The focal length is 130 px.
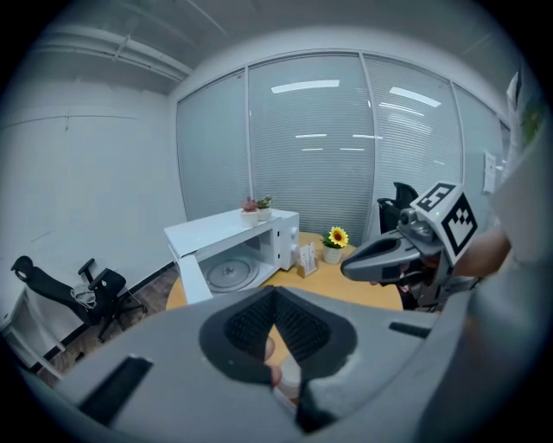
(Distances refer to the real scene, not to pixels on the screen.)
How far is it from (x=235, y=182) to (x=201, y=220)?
88.3 centimetres

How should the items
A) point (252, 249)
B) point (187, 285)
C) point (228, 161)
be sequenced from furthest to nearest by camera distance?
point (228, 161) > point (252, 249) > point (187, 285)

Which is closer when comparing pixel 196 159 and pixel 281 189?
pixel 281 189

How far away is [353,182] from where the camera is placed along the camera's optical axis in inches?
37.90

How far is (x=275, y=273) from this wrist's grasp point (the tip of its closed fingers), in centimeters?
48.2

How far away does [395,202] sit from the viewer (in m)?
0.674

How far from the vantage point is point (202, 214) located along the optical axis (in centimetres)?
153.9

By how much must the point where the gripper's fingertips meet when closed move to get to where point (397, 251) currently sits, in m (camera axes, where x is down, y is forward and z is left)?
(-0.015, 0.021, -0.147)

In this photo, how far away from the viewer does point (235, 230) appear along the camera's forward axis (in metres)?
0.365

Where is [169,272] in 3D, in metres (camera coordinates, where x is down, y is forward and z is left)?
(0.746, 1.527, 1.574)

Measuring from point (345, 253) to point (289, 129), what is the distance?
1.049 meters

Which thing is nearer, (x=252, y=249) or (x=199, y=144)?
(x=252, y=249)

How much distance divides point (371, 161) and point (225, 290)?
1277 millimetres

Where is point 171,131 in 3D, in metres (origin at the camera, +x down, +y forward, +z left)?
(-1.215, 1.254, 1.416)

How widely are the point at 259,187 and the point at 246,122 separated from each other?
645 millimetres

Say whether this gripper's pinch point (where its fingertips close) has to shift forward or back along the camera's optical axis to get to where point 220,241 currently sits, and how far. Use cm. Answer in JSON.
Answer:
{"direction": "forward", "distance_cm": 20.0}

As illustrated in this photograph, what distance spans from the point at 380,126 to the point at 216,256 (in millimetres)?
1480

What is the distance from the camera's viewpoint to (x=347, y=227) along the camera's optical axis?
1.089 metres

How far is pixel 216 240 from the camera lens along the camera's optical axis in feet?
1.013

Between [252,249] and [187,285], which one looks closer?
[187,285]

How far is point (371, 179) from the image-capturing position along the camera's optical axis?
0.909 metres

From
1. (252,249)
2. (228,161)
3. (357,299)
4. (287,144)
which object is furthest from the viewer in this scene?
(228,161)

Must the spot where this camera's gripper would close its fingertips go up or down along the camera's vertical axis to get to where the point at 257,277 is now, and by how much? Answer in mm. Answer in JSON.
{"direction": "down", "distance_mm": 160}

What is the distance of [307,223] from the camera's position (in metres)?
1.187

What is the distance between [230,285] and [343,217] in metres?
1.029

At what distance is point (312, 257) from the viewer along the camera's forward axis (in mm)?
559

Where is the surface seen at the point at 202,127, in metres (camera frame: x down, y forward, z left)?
(-1.074, 1.183, 0.850)
